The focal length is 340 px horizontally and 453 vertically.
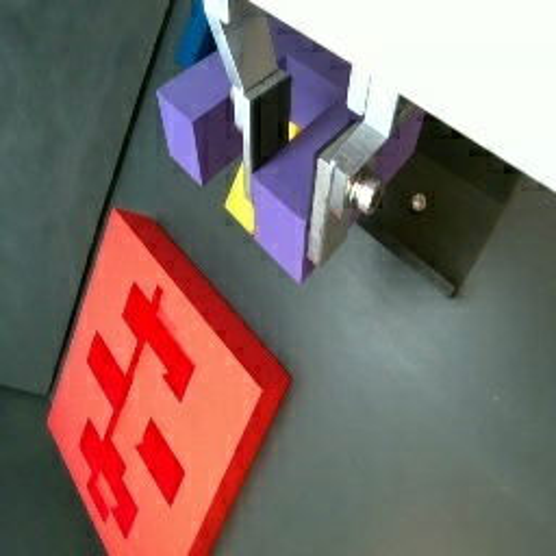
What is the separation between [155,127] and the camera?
1.371 feet

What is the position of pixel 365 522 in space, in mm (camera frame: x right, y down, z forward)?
(77, 147, 274)

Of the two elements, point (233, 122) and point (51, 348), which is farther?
point (51, 348)

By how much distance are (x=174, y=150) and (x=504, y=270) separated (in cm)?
22.6

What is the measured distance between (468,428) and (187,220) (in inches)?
11.98

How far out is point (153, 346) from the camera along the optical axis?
0.351 metres

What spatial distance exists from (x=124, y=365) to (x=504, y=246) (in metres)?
0.344

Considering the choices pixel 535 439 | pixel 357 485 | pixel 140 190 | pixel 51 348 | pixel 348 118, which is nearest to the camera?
pixel 348 118

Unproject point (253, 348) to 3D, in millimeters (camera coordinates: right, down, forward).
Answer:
(-17, 46, 309)

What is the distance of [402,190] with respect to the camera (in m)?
0.261

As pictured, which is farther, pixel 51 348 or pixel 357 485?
pixel 51 348

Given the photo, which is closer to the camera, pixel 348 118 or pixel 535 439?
pixel 348 118

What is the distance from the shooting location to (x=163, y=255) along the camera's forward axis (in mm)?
349

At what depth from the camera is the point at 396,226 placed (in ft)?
0.863

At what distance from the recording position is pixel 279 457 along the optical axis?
0.316 m

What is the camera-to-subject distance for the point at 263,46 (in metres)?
0.137

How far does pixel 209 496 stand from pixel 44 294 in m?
0.345

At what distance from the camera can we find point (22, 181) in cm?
42.4

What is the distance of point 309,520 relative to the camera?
0.299 m

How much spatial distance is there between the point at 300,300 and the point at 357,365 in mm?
66

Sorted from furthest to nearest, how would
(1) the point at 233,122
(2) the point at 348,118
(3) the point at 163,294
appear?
(3) the point at 163,294, (1) the point at 233,122, (2) the point at 348,118

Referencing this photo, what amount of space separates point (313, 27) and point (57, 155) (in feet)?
1.473

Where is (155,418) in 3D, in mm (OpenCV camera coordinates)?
(-112, 99, 326)
